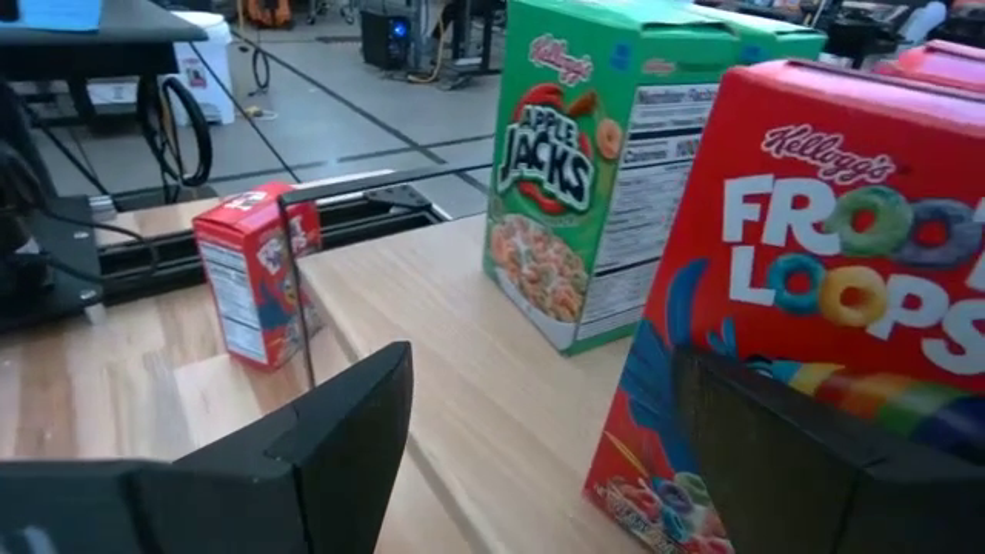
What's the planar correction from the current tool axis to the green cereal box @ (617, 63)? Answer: right by 0.9 inches, up by 2.5 inches
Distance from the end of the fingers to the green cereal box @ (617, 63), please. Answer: roughly 3.6 inches
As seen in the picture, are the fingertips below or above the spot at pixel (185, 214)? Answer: below
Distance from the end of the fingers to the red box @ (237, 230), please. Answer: roughly 10.9 inches
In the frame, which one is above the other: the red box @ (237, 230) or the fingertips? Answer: the red box @ (237, 230)
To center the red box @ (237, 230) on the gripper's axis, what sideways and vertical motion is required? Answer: left by 7.0 inches, down by 1.0 inches
